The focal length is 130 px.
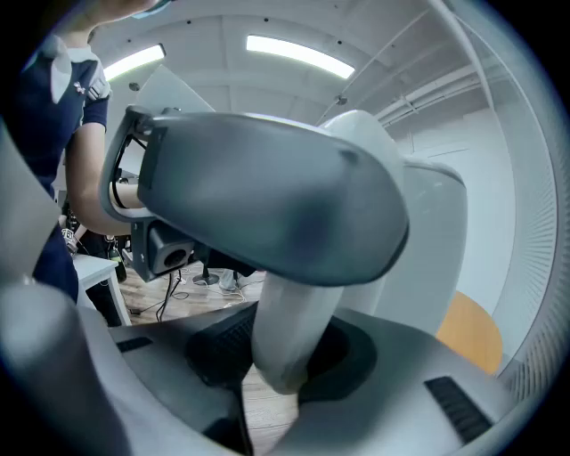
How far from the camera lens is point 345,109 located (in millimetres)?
2047

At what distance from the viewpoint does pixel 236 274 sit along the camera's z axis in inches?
61.10

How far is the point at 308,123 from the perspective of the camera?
2725 mm
